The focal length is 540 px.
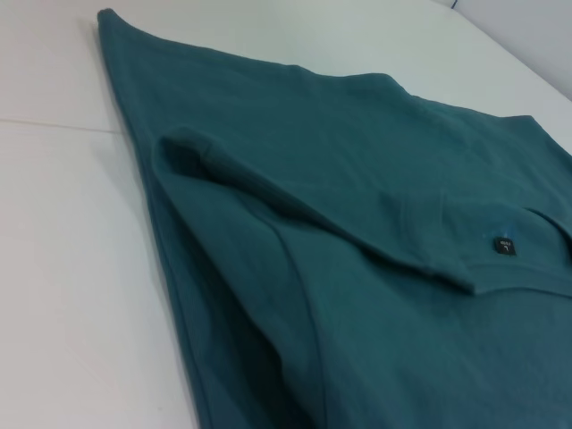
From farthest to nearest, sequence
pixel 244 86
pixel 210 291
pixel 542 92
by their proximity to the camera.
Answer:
pixel 542 92
pixel 244 86
pixel 210 291

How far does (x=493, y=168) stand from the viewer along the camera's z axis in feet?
1.729

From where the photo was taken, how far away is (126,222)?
0.277 metres

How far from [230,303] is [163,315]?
0.033 m

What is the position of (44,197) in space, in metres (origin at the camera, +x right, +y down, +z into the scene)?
(-0.115, -0.010, 0.268)

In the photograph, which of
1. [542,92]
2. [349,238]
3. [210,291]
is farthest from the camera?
[542,92]

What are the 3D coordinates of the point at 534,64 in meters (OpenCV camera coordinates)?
(0.460, -0.279, 0.998)

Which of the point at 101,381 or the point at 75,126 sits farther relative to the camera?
the point at 75,126

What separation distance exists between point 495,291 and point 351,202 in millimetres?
111

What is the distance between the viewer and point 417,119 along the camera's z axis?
0.539 meters

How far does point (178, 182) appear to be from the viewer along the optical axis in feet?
0.962

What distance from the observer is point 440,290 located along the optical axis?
13.26 inches

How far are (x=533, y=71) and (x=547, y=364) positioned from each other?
0.792 m

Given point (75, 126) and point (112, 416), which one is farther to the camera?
point (75, 126)

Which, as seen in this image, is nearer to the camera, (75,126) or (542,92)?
(75,126)

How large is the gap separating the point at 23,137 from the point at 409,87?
0.449 metres

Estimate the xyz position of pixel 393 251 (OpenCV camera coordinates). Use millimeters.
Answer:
(72, 21, 347)

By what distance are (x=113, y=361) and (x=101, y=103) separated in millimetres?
191

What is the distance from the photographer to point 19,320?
213mm

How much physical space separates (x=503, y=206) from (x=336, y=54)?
0.256 meters

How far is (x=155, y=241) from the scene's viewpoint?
0.901ft

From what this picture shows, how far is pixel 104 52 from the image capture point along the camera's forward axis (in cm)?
39.3

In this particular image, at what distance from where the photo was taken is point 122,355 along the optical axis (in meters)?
0.219
